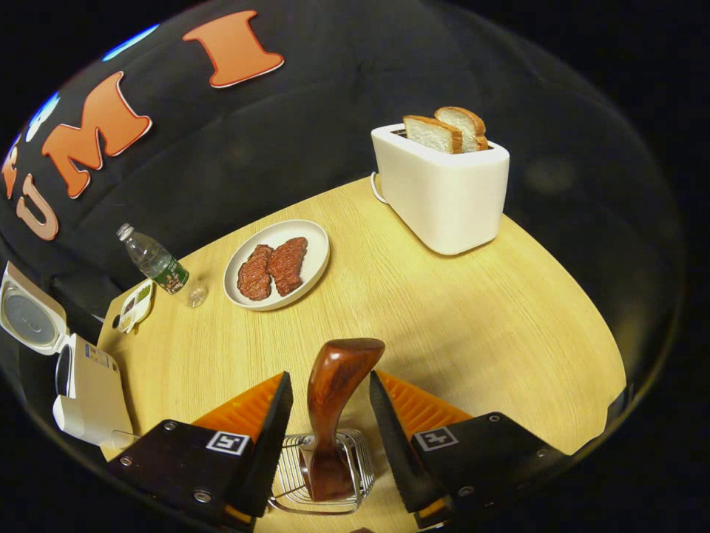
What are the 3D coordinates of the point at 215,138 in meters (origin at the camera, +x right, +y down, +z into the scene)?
(-0.281, -0.313, 0.364)

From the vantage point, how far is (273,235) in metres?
0.43

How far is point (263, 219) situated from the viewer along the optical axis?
0.53 meters

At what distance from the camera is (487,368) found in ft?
0.66

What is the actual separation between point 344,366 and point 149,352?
49.1cm

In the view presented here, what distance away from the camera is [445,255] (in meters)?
0.32

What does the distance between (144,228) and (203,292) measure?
0.32 metres

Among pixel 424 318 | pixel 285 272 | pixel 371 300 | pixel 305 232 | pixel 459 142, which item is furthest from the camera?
pixel 305 232

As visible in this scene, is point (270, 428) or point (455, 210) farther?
point (455, 210)

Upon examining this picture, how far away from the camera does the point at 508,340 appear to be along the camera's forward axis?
0.707 feet

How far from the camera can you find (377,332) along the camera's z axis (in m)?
0.27

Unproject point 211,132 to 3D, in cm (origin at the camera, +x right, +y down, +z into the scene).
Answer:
(-28.6, -32.4, 35.1)

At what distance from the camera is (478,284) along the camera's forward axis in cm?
27.7

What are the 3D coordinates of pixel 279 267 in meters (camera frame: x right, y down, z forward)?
(-0.122, 0.002, 0.368)

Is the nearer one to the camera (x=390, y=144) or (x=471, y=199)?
(x=471, y=199)

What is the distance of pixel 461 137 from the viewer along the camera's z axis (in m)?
0.20

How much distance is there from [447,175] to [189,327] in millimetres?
478

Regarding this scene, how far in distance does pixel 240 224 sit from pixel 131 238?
31.6cm

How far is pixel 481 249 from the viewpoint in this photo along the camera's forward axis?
0.31 meters

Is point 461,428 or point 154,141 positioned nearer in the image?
point 461,428

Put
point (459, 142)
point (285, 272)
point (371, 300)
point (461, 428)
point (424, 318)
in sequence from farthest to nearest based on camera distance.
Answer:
point (285, 272) → point (371, 300) → point (424, 318) → point (459, 142) → point (461, 428)

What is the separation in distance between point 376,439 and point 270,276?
12.26 inches

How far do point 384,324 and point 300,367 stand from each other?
0.384 feet
